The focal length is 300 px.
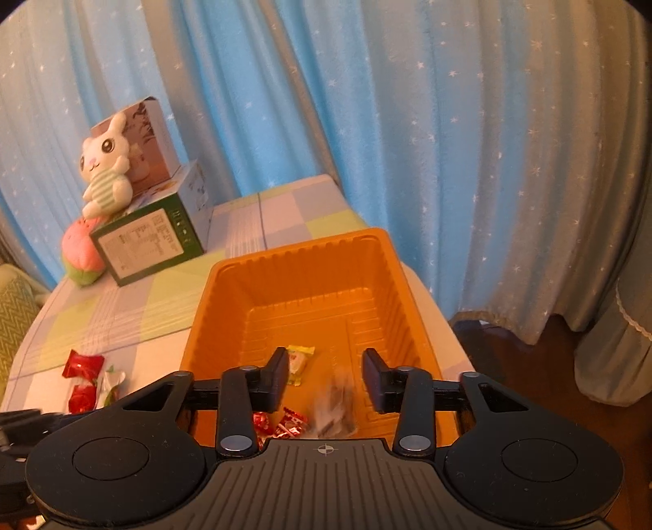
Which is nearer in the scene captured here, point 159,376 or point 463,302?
point 159,376

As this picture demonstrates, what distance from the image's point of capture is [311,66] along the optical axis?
56.6cm

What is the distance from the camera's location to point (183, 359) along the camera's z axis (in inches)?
9.98

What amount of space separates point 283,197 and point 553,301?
95.9cm

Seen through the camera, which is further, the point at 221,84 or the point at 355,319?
the point at 221,84

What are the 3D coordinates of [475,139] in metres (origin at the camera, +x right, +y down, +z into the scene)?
(0.392, -0.373, 0.666)

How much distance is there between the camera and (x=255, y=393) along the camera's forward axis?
3.51 inches

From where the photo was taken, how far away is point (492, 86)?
1.827 feet

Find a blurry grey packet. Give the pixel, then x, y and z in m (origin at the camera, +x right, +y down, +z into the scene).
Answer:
(335, 407), at (0.009, 0.111, 0.255)

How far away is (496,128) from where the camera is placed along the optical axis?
0.630 meters

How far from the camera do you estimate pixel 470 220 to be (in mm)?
842

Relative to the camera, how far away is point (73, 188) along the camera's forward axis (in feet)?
2.466

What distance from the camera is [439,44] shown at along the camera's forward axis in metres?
0.504

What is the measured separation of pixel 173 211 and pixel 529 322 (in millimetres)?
1192

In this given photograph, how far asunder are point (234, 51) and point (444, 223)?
73.7 centimetres

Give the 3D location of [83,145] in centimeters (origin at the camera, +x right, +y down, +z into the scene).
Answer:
(-49.4, -27.9, 42.9)

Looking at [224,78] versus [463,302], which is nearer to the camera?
[224,78]

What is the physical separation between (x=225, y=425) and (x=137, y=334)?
418mm
